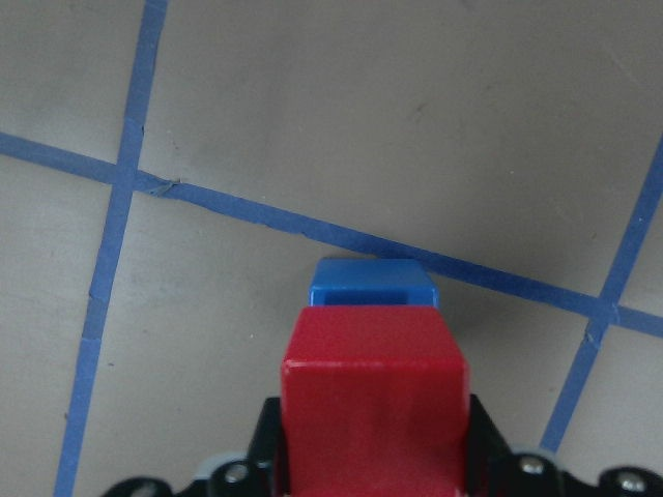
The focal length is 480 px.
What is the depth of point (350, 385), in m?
0.13
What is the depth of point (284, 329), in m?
0.24
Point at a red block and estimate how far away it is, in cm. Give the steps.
Pixel: (376, 375)
Endpoints: (282, 401), (468, 401)
Span in the image = 468 − 282 = 186 px
Actual span ≈ 5.0 cm
Distance from the camera = focal length × actual span ÷ span in the image = 480 × 5.0 ÷ 186 = 12.9 cm
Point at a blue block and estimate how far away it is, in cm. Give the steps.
Pixel: (344, 282)
Endpoints: (312, 281), (433, 283)
Span in the image = √((433 − 312)² + (283 − 281)²) = 121 px
Actual span ≈ 4.7 cm
Distance from the camera = focal length × actual span ÷ span in the image = 480 × 4.7 ÷ 121 = 18.6 cm
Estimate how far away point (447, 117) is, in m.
0.22
